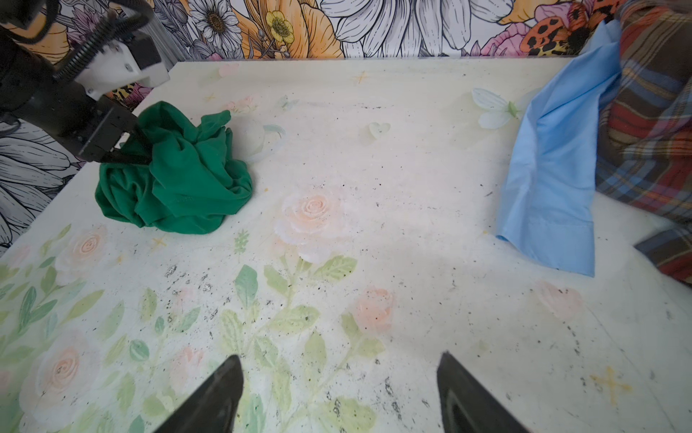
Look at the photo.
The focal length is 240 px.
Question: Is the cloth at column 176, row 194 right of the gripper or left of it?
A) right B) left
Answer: B

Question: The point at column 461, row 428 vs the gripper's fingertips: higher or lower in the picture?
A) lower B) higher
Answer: A

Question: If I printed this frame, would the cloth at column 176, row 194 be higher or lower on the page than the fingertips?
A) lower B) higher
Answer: B

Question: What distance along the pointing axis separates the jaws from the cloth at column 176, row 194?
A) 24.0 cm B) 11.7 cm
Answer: A

